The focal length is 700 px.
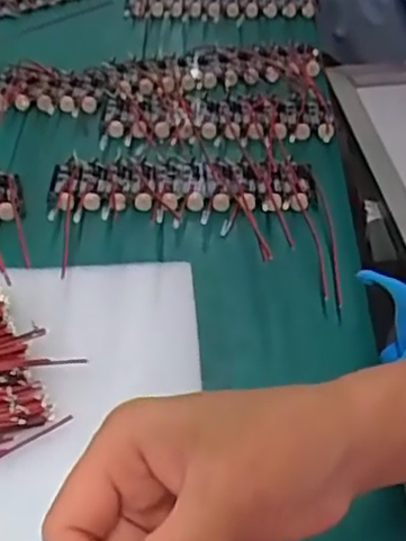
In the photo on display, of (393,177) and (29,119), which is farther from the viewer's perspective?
(393,177)

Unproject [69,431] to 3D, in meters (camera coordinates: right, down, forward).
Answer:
(-0.060, 0.073, 0.305)

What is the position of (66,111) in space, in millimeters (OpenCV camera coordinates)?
(-97, -110, 507)

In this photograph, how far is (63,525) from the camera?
0.185m

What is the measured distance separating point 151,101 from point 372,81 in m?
0.599

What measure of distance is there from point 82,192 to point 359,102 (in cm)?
67.0

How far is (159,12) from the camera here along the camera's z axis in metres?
0.617

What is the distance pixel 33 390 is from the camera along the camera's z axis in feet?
1.041

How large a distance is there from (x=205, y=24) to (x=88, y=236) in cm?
27.0

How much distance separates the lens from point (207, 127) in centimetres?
48.8

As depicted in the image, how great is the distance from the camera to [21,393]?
0.315 meters

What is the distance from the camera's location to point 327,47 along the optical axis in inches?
45.62

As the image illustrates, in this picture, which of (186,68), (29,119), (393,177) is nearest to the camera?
(29,119)

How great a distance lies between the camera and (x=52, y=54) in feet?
1.856

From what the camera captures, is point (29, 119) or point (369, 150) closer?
point (29, 119)

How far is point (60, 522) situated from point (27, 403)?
13.3 cm

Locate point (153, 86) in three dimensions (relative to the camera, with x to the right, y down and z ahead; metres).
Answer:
(-0.036, -0.130, 0.519)

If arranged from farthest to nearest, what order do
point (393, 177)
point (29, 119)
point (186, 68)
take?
point (393, 177) → point (186, 68) → point (29, 119)

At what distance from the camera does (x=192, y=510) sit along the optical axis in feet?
0.578

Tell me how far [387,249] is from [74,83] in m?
0.428

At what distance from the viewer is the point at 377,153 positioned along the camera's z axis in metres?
0.951

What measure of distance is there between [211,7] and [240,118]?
0.540ft
